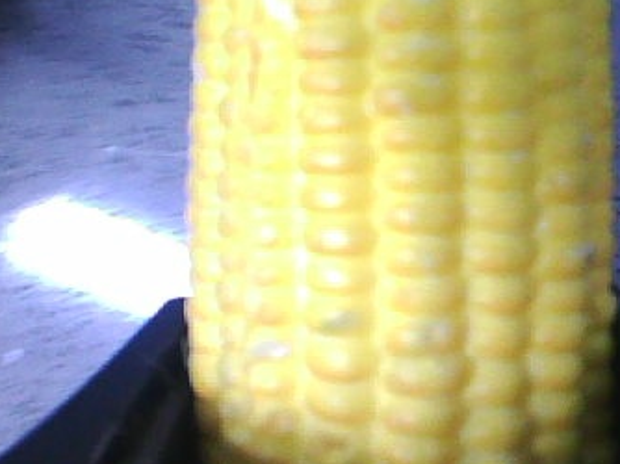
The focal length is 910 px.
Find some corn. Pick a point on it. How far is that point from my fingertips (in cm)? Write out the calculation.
Where the fingertips would meet: at (397, 363), depth ≈ 11.7 cm
Corn: at (400, 310), depth ≈ 8.0 cm
Ahead = object depth − fingertip depth = 8.0 − 11.7 = -3.7 cm
Right of the fingertips ≈ -0.1 cm
Down from the fingertips ≈ -1.5 cm
Straight-line distance = √(ahead² + right² + down²) = √((-3.7)² + (-0.1)² + (-1.5)²) = 4.0 cm
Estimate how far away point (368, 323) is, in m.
0.080
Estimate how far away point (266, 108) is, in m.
0.084
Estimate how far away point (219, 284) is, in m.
0.087
